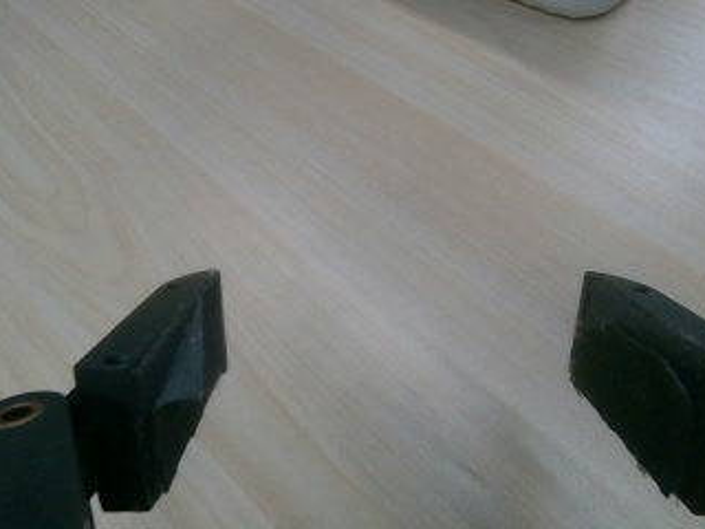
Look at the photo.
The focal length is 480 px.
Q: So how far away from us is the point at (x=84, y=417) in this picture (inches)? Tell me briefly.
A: Looking through the camera, the point at (x=84, y=417) is about 2.5 inches away.
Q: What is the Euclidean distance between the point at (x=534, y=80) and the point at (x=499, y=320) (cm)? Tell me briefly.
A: The distance separating the point at (x=534, y=80) and the point at (x=499, y=320) is roughly 11.3 centimetres.
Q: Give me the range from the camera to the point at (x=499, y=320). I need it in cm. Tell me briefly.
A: In camera coordinates, the point at (x=499, y=320) has a depth of 14.3 centimetres.
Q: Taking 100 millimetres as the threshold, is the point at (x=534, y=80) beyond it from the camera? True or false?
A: True.
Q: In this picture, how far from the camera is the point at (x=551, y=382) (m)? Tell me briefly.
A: In camera coordinates, the point at (x=551, y=382) has a depth of 0.132 metres.
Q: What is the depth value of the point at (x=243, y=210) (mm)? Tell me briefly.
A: The point at (x=243, y=210) has a depth from the camera of 170 millimetres.
